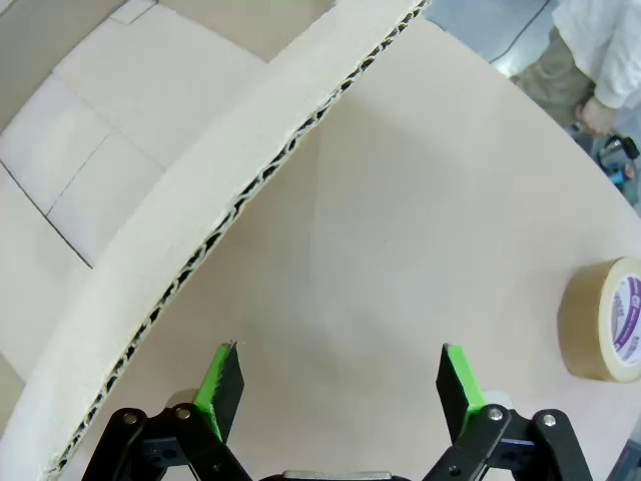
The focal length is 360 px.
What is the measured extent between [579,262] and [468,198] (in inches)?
5.33

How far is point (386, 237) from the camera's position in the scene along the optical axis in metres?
0.262

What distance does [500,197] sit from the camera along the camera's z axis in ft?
0.918

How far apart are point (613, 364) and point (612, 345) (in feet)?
0.055

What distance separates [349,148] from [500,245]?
0.145 meters

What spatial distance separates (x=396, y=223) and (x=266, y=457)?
0.640 ft

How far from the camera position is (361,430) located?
237mm

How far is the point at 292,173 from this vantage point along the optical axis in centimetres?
26.2

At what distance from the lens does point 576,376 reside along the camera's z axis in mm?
261

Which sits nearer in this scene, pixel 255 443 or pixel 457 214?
pixel 255 443

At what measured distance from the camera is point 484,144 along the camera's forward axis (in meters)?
0.286

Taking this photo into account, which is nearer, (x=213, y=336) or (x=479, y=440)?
(x=479, y=440)

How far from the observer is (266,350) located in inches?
9.42

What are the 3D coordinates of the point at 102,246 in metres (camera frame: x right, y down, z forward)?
(-0.163, -0.002, 0.236)

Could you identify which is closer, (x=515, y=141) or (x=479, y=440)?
(x=479, y=440)

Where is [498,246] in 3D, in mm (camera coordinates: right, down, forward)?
(145, -2, 272)

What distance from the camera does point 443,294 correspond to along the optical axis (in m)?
0.260
